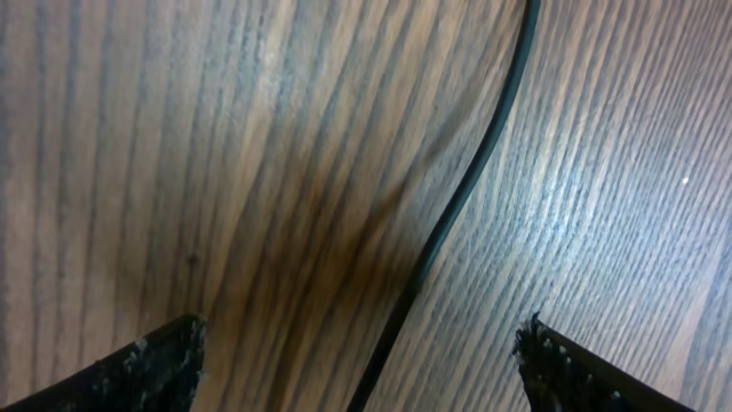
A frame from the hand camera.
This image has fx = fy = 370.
The range from the camera to the point at (414, 261) is 5 in.
The camera sees the point at (601, 39) at a depth of 4 in.
A straight line from the point at (399, 65) to the point at (138, 271) would be 4 in long.
From the lens, the point at (138, 271) is about 5 in away.
Looking through the camera, the point at (701, 40) is about 5 in away.
From the lens, the point at (156, 20) is about 4 in away.
The camera is separated from the point at (569, 193) by 5 in.
The depth at the point at (399, 65) is 4 in.
